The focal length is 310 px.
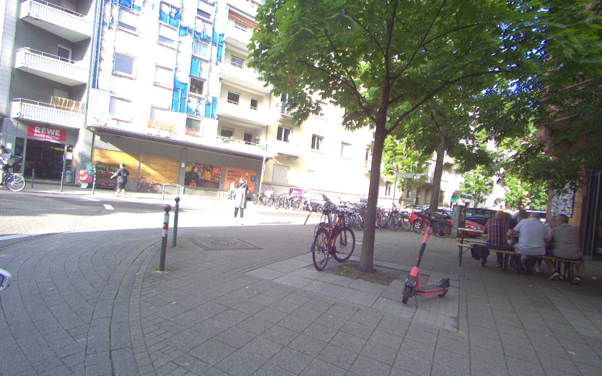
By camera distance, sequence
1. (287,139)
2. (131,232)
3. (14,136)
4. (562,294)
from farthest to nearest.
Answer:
(287,139)
(14,136)
(131,232)
(562,294)

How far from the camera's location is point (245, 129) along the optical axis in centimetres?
2691

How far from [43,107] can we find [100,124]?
2816 mm

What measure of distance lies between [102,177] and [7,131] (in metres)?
5.20

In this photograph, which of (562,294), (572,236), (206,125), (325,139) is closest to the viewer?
(562,294)

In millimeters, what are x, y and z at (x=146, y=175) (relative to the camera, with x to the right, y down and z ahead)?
(-10719, -1375, 21227)

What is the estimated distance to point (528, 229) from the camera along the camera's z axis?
657 centimetres

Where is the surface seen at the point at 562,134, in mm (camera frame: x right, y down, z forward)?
(4680, -1065, 5556)

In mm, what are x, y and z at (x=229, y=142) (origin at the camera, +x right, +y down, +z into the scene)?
(-5599, -4018, 23748)

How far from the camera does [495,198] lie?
5596cm

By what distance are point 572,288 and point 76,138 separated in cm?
2438

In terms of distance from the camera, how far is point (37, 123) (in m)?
18.4

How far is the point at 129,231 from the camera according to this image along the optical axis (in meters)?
7.40

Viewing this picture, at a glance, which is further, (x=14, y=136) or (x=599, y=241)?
(x=14, y=136)

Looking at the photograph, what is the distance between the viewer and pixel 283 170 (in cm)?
2815

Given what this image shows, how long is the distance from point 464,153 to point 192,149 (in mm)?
18016

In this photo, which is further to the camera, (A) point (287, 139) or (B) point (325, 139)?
(B) point (325, 139)

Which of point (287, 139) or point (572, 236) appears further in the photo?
point (287, 139)

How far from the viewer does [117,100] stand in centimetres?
2003

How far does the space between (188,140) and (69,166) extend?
23.9ft

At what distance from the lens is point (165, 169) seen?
21969mm

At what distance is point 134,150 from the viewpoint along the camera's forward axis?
20660 mm

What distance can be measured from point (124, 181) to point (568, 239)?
1736cm
